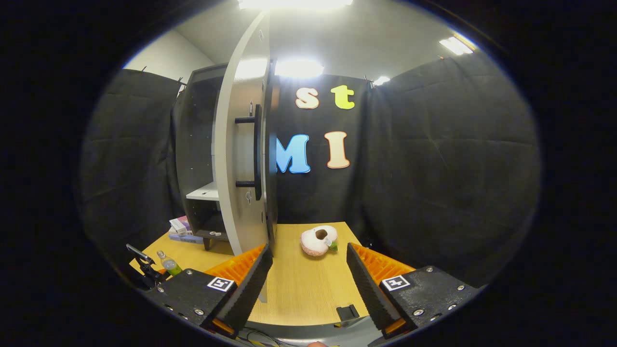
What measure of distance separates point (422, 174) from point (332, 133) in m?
0.654

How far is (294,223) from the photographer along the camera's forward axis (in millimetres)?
1054

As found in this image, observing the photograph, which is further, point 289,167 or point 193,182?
point 289,167

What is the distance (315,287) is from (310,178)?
0.747 meters

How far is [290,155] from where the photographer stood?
100.5cm

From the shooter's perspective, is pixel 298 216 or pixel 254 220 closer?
pixel 254 220

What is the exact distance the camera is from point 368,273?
0.274 feet

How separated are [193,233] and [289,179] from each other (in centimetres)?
69.9

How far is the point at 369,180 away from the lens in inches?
39.35

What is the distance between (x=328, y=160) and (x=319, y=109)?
42.8 centimetres

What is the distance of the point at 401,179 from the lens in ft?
2.454

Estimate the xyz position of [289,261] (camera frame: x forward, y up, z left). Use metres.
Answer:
(0.609, -0.443, 0.089)

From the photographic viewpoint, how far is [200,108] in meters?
0.526

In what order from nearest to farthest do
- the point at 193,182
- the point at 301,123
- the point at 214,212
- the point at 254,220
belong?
the point at 254,220
the point at 193,182
the point at 214,212
the point at 301,123

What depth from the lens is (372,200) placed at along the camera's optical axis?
961 millimetres

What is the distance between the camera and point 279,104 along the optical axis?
973 mm

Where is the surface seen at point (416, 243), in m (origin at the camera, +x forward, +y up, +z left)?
(0.585, -0.387, -0.554)

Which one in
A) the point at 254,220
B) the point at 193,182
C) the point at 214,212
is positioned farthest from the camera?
the point at 214,212

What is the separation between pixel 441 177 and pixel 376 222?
0.542 m

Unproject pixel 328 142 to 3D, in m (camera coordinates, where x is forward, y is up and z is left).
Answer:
(1.017, 0.266, -0.126)

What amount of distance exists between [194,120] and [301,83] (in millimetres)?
830

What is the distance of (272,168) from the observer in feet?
1.913

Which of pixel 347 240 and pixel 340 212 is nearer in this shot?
pixel 347 240
